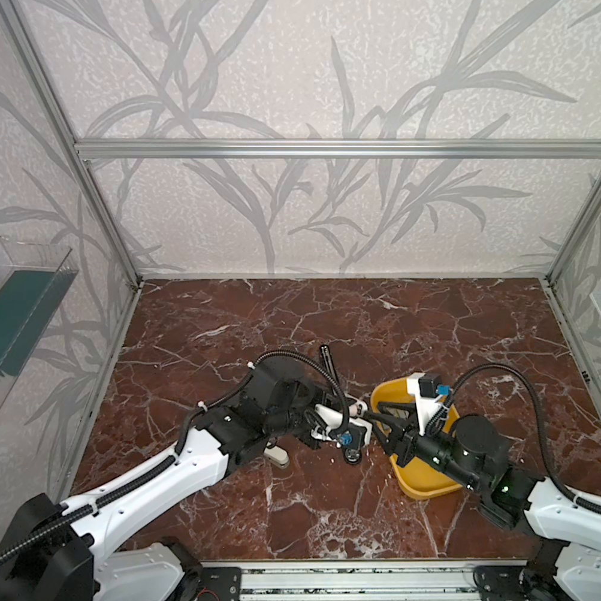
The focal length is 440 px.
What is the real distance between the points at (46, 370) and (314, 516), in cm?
61.9
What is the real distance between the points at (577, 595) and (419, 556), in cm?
26.0
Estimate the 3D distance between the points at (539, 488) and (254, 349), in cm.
69.2
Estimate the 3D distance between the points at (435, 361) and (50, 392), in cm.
85.2
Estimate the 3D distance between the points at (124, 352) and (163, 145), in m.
0.49
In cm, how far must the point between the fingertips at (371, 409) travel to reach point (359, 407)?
2.1
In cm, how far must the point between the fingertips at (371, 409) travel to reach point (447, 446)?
14.6
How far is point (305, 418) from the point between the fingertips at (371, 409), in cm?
14.7
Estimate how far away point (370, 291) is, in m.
1.21
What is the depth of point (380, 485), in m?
0.87
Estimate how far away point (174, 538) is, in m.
0.69
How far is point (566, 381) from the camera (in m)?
1.04
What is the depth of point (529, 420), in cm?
96.7
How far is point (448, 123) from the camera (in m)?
0.95
